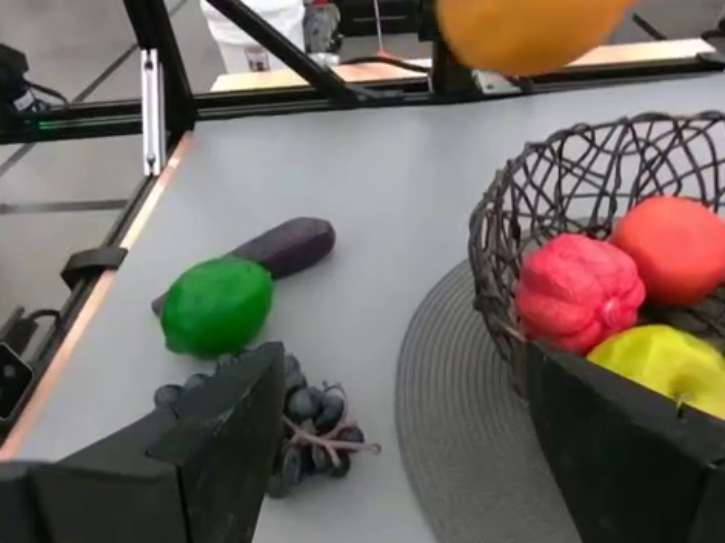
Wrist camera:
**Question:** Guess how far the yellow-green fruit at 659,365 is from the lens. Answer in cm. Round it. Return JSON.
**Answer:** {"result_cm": 24}

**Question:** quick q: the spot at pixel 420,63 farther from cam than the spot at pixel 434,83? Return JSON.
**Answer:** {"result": true}

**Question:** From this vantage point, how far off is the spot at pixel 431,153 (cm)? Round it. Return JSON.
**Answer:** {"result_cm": 54}

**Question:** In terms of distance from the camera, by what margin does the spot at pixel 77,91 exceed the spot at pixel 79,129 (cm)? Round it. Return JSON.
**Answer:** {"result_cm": 205}

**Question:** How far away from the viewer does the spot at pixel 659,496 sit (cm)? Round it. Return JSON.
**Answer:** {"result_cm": 7}

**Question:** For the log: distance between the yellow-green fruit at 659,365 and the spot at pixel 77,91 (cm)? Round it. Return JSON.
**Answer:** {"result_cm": 318}

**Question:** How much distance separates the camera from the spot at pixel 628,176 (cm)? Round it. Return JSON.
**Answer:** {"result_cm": 44}

